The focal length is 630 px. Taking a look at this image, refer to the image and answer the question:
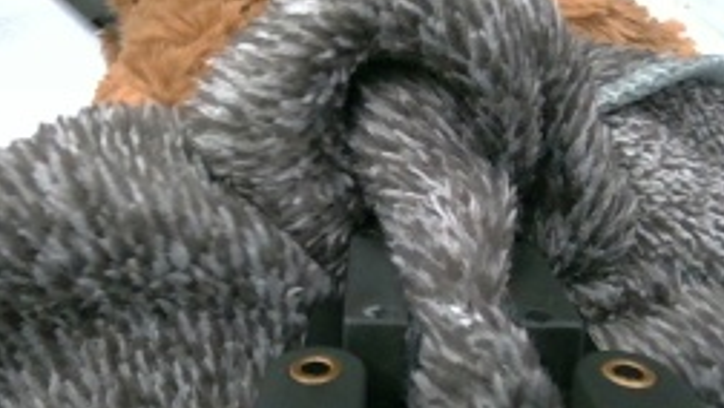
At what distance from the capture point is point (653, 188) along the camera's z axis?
0.105 metres

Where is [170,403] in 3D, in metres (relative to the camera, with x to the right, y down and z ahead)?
(-0.027, 0.028, 0.086)

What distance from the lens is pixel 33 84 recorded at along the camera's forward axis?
32.3cm

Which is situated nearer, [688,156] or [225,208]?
[225,208]

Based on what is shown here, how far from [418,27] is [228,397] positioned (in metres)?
0.057

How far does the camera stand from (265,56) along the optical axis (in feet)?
0.288

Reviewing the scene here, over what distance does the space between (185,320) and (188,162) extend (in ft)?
0.076

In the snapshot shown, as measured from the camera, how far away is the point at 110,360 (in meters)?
0.087

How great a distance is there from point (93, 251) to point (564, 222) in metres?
0.069

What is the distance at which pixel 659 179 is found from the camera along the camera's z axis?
10.6 centimetres

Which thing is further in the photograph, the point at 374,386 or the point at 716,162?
the point at 716,162

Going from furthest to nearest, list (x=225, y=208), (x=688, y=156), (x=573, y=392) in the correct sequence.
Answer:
1. (x=688, y=156)
2. (x=225, y=208)
3. (x=573, y=392)

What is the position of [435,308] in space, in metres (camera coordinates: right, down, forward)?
(0.009, 0.013, 0.076)

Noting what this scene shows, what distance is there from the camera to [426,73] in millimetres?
89

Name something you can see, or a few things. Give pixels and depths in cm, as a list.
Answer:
- grey garment (441,139): 8.6 cm

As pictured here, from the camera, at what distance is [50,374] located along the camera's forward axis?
0.282ft

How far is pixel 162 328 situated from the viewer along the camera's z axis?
0.289ft
